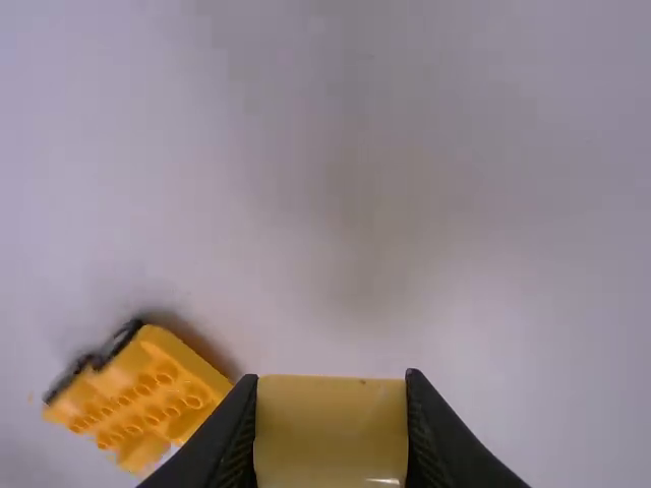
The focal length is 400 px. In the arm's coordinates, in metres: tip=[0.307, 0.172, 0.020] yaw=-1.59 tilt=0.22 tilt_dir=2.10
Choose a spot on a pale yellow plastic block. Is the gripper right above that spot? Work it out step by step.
Pale yellow plastic block: pixel (329, 432)
Spot straight below the gripper: (329, 394)
Gap right in the image ≈ 0.003 m
Gap up in the image ≈ 0.006 m (measured in the arm's xy plane; from this camera angle, the point appears below the landing spot)
Image right, in the arm's axes = (cos(yaw), sin(yaw)) = (cos(-1.59), sin(-1.59)) = (-0.019, -1.000)
Image up, in the arm's axes = (-sin(yaw), cos(yaw)) = (1.000, -0.019)
Move = gap right × image right + gap up × image up = 0.003 × (-0.019, -1.000) + 0.006 × (1.000, -0.019) = (0.006, -0.003) m
Goal = tip + move = (0.307, 0.172) + (0.006, -0.003) = (0.313, 0.169) m
Length of the move = √(0.006² + (-0.003)²) = 0.007 m
Lined up (within 0.02 m)? 0.007 < 0.02, so yes
